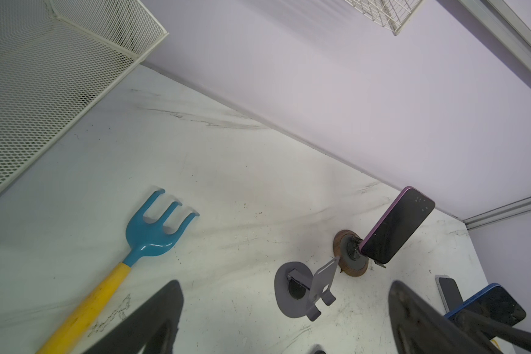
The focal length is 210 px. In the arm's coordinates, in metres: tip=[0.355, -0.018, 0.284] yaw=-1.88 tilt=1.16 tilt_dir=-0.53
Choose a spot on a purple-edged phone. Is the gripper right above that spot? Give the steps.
Purple-edged phone: at (411, 207)
Going straight down, the gripper lands at: (203, 324)
Gap right in the picture: about 0.291 m
Gap up in the picture: about 0.158 m
Picture right, in the arm's axes = (cos(yaw), sin(yaw)) = (cos(-1.88), sin(-1.88)) = (-0.304, -0.953)
Picture up, in the arm's axes = (-sin(yaw), cos(yaw)) = (0.953, -0.304)
Move = gap right * picture right + gap up * picture up = 0.291 * (-0.304, -0.953) + 0.158 * (0.953, -0.304) = (0.062, -0.325) m
New position = tip + move = (0.355, -0.018) + (0.062, -0.325) = (0.417, -0.343) m
Length of the move = sqrt(0.062^2 + (-0.325)^2) = 0.331 m
Lined up (within 0.02 m)? 0.331 >= 0.02, so no
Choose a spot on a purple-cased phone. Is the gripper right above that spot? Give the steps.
Purple-cased phone: at (407, 188)
Going straight down, the gripper lands at: (203, 324)
Gap right in the picture: about 0.267 m
Gap up in the picture: about 0.178 m
Picture right, in the arm's axes = (cos(yaw), sin(yaw)) = (cos(-1.88), sin(-1.88)) = (-0.304, -0.953)
Picture up, in the arm's axes = (-sin(yaw), cos(yaw)) = (0.953, -0.304)
Move = gap right * picture right + gap up * picture up = 0.267 * (-0.304, -0.953) + 0.178 * (0.953, -0.304) = (0.088, -0.309) m
New position = tip + move = (0.355, -0.018) + (0.088, -0.309) = (0.443, -0.327) m
Length of the move = sqrt(0.088^2 + (-0.309)^2) = 0.321 m
Lined up (within 0.02 m)? 0.321 >= 0.02, so no
